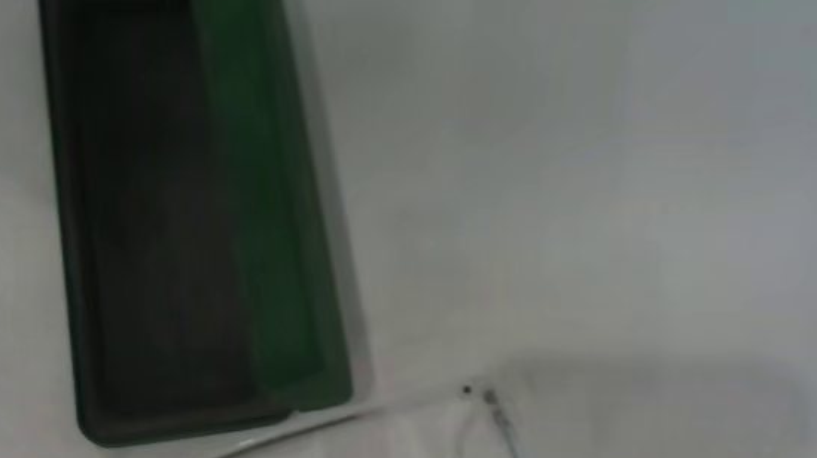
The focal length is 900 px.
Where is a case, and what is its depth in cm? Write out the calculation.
Position in the image: (154, 211)
Edges: (57, 202), (334, 162)
Apparent size = √((334 − 57)² + (202 − 162)²) = 280 px
Actual size ≈ 9.5 cm
Depth = focal length × actual size ÷ apparent size = 900 × 9.5 ÷ 280 = 30.5 cm
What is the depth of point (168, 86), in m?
0.317
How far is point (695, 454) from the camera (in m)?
0.313
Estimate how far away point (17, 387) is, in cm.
28.4
